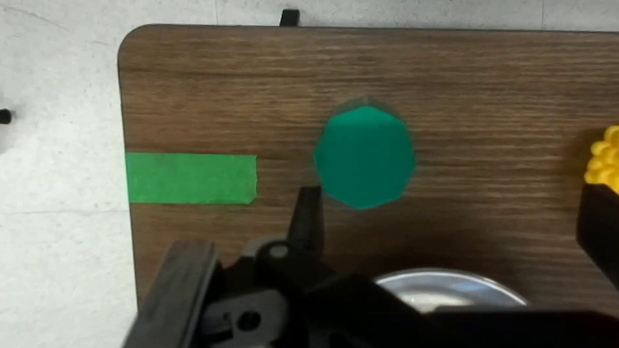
Compared to 1 cm, is the green tape located at (190, 177) wider? True or false?
true
What does the green tape located at (190, 177) measure lengthwise (cm)?
6.1
The green block located at (366, 157) width (cm)?
3.6
Range to the green tape located at (190, 177) (cm)?
22.4
Determine the distance from the green tape located at (190, 177) to the table located at (484, 67). (Unit: cm)
14.6
